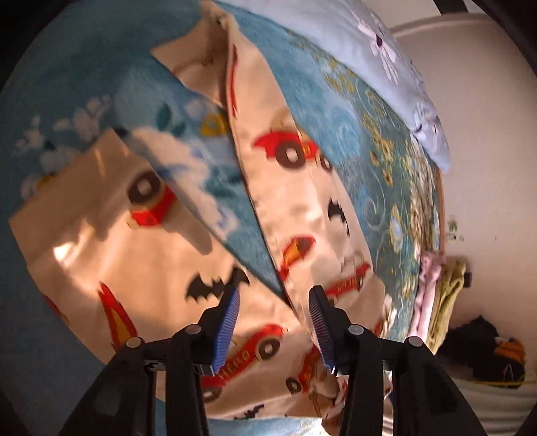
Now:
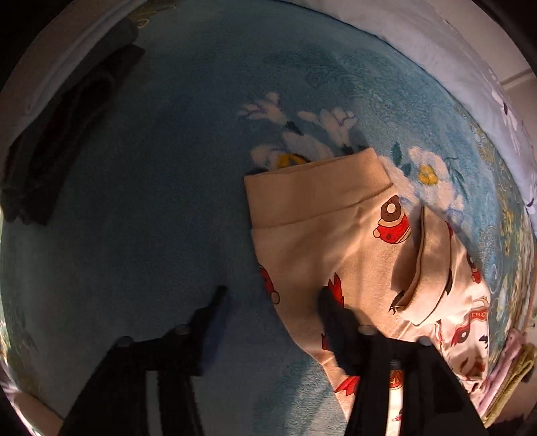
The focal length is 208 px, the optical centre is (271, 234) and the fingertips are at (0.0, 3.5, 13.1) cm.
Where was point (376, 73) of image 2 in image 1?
[160, 34]
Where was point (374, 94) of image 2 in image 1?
[146, 60]
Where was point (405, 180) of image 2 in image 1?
[175, 143]
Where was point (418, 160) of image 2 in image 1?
[200, 112]
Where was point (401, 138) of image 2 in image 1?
[175, 95]
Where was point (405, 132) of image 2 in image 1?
[182, 86]
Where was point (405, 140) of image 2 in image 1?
[180, 95]
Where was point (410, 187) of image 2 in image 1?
[185, 149]
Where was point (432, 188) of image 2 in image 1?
[224, 137]
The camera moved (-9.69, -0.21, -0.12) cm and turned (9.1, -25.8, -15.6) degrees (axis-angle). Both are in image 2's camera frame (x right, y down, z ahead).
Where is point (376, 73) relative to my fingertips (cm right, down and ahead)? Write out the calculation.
Match in image 1: (160, 34)
Lens distortion: too large to triangulate
Estimated depth ~ 13.8 cm
Right of the camera ~ 10.3 cm
Down from the camera ~ -15.8 cm
Offset = (right, down, depth) - fingertips = (10.3, -15.8, 13.8) - (0.0, 3.5, 13.1) = (10.3, -19.3, 0.7) cm
Between the fingers? no
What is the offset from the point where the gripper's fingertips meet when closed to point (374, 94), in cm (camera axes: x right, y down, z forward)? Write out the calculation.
Match in image 1: (146, 60)
Lens distortion: too large to triangulate
Estimated depth ~ 13.6 cm
Right of the camera ~ 9.1 cm
Down from the camera ~ -12.4 cm
Offset = (right, down, depth) - fingertips = (9.1, -12.4, 13.6) - (0.0, 3.5, 13.1) = (9.1, -15.9, 0.5) cm
Between the fingers? no
